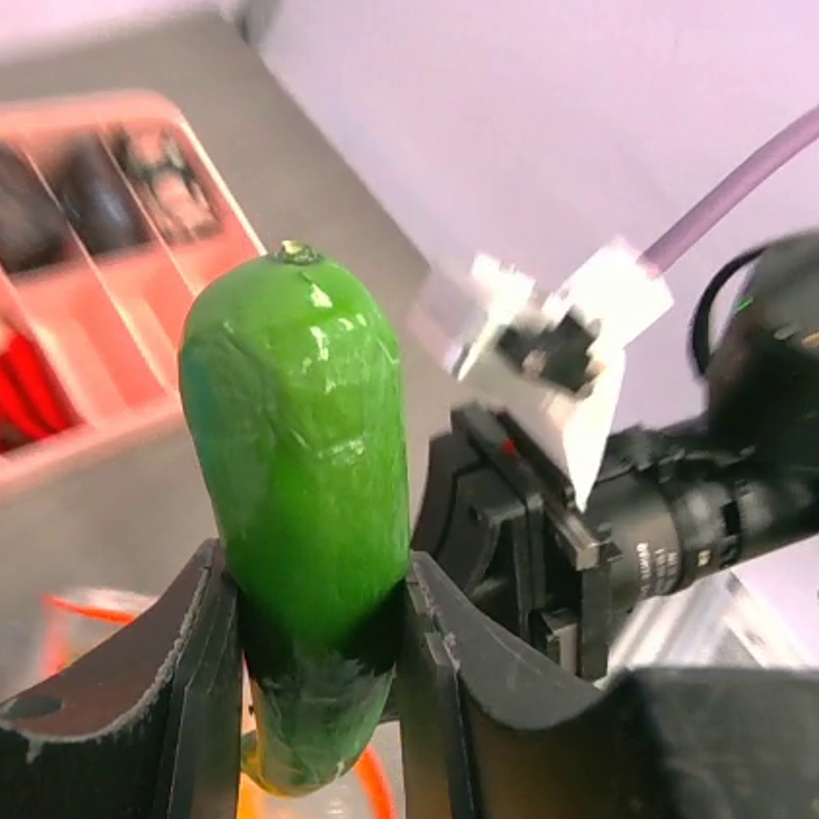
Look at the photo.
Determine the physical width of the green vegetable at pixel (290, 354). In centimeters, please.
About 2.9 centimeters across.
